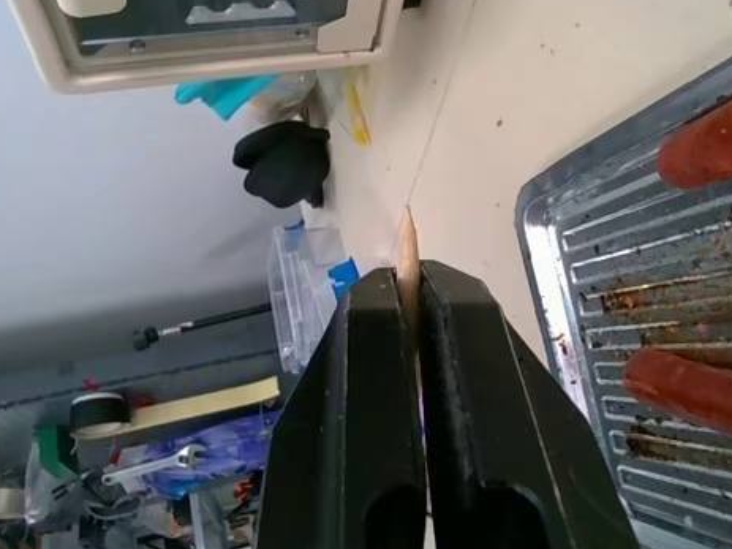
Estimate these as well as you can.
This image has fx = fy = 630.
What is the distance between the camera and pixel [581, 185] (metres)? 0.240 m
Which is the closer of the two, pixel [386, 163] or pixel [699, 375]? pixel [699, 375]
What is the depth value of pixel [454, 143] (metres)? 0.383 m
